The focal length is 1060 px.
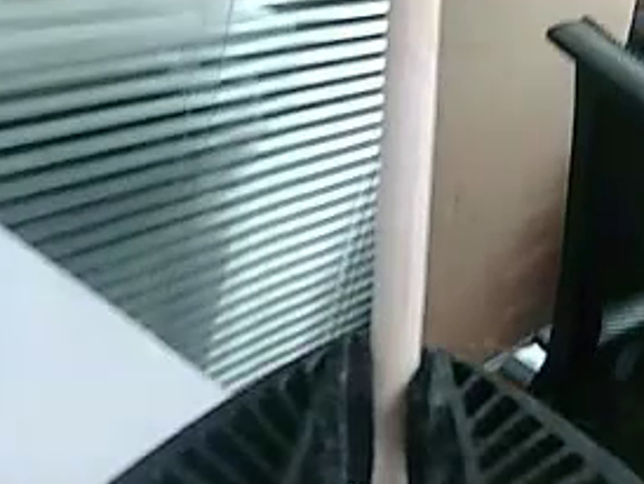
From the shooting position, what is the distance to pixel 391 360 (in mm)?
135

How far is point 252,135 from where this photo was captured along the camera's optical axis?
1071 mm

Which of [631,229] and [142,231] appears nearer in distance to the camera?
[631,229]

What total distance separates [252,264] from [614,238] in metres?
0.57

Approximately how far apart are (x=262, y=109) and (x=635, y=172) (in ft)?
1.77

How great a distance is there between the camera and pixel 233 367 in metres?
1.20

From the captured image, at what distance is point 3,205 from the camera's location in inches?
34.68

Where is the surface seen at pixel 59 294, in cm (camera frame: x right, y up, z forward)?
(-14.4, -2.9, 60.7)

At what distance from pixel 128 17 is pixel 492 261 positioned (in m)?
0.65

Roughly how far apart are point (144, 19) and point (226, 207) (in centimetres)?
23.9

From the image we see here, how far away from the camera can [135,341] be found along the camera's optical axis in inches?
22.94

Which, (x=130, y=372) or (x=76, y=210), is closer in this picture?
(x=130, y=372)

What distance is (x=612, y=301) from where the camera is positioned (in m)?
0.67

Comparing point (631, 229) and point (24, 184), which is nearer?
point (631, 229)

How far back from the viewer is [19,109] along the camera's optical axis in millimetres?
859

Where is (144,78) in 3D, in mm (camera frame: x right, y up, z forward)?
(-154, 143, 941)

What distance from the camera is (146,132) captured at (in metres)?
0.97

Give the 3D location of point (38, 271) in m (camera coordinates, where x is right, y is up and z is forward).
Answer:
(-0.159, -0.016, 0.621)

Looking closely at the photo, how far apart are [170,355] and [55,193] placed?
0.38m

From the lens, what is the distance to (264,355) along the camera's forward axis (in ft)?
4.06

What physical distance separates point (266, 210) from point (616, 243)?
0.55 meters
